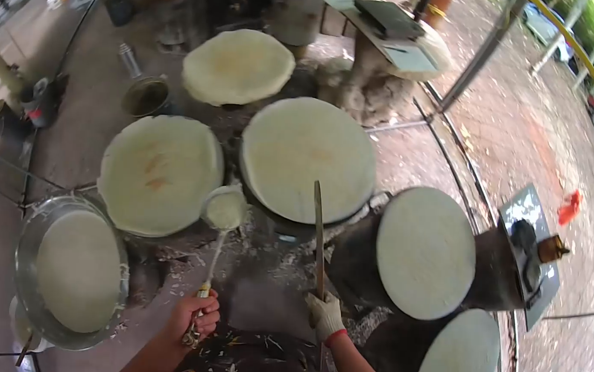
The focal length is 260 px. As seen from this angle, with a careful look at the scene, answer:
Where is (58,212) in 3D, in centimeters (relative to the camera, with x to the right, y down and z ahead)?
(-84.5, 10.2, 64.7)

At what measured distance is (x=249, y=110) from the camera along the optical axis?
984 mm

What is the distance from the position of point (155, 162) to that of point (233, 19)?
1793 mm

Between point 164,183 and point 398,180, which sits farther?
point 398,180

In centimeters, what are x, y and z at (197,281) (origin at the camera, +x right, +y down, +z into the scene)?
(-52.8, 52.7, 128.5)

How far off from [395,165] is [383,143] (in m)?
0.18

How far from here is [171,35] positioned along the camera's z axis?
5.678ft

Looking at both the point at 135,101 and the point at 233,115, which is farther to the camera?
the point at 135,101

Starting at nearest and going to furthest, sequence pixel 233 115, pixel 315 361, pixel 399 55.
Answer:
pixel 315 361 → pixel 233 115 → pixel 399 55

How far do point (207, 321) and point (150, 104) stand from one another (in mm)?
1365

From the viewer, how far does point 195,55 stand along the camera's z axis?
80.3cm

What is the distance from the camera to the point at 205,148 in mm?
699

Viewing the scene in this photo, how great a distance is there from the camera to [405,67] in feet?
3.74

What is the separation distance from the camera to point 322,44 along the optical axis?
7.432ft

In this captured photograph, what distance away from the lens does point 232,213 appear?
533mm

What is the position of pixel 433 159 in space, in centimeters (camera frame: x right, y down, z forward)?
(109.7, -20.5, 188.8)

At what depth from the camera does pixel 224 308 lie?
4.156 feet

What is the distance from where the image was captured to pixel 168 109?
1.22 metres

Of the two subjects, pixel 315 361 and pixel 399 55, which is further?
pixel 399 55

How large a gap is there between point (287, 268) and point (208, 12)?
202.9cm

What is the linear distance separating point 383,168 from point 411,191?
1048mm

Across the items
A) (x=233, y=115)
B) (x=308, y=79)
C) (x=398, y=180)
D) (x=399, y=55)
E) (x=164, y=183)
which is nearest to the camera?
(x=164, y=183)

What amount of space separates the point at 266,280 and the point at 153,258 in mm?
613
